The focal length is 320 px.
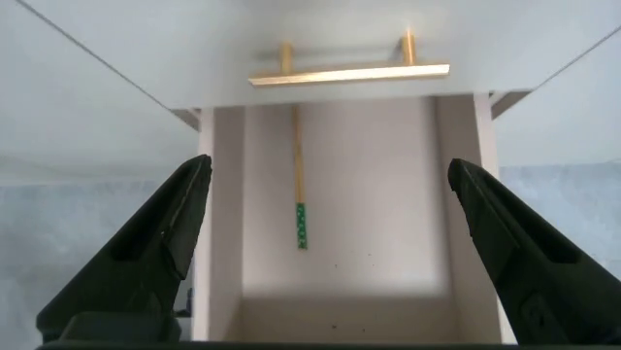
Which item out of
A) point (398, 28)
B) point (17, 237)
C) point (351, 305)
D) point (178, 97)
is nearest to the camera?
point (398, 28)

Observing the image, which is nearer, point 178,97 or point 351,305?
point 178,97

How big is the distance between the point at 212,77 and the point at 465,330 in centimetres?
45.7

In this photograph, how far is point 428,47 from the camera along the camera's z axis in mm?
278

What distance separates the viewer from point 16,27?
8.64 inches

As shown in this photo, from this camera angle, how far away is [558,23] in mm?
260

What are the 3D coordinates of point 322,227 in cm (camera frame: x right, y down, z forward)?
(2.6, 8.7, 50.6)

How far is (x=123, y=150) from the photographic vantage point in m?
0.548

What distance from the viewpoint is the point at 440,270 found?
1.578 ft

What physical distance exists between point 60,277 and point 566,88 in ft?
4.214

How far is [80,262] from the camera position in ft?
3.177

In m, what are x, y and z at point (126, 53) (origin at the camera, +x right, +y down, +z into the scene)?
(-0.144, -0.095, 0.257)

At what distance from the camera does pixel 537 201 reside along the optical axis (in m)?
0.843

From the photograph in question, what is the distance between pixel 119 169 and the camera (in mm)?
711

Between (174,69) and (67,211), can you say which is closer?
(174,69)

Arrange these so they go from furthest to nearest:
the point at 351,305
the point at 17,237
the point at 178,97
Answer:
1. the point at 17,237
2. the point at 351,305
3. the point at 178,97

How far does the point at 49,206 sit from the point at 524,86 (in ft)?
4.099

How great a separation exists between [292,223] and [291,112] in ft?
0.606

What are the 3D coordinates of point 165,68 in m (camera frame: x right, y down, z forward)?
(-0.125, -0.092, 0.283)

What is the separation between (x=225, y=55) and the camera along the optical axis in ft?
0.884

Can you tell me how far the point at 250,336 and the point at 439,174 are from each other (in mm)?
387

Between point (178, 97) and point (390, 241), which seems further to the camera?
point (390, 241)

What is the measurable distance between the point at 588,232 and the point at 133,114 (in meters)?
1.050
